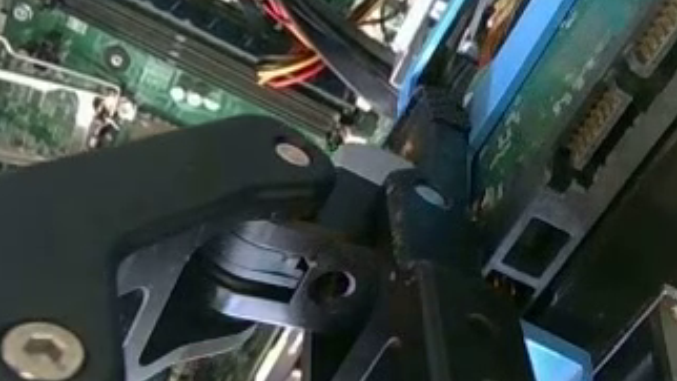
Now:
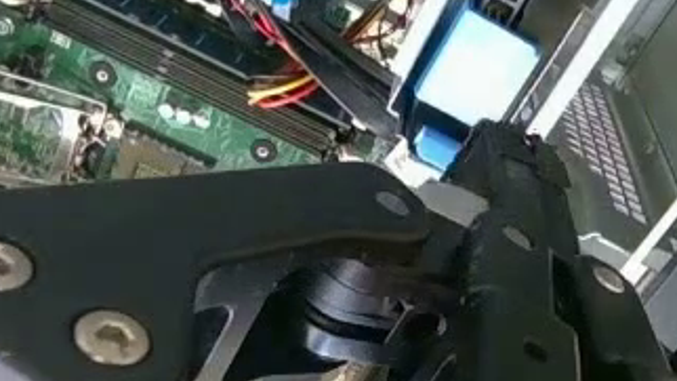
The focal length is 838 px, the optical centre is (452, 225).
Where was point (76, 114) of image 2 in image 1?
[91, 97]
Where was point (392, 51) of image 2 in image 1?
[393, 34]
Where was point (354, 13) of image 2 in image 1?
out of view
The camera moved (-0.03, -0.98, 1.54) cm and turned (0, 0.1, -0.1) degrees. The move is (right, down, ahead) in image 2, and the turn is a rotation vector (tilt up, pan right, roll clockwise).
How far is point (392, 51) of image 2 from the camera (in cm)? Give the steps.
Same point in image 1: (393, 34)
Lens distortion: small
Corrected for the turn = (393, 34) rotated by (0, -0.1, 0.1) degrees = (392, 34)
Disparity in y = 34 − 51 = -17 px
Pixels from centre = 34 − 225 = -191 px
Depth = (focal length × move down − pixels from centre × move ahead) ÷ disparity = (838 × (-0.98) − (-191) × 1.54) ÷ (-17) = (-821.24 − (-294.14)) ÷ (-17) = -527.1 ÷ (-17) = 31.0 cm
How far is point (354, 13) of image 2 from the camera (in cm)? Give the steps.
Same point in image 1: out of view, so can't triangulate
Depth by eye ≈ 34.2 cm
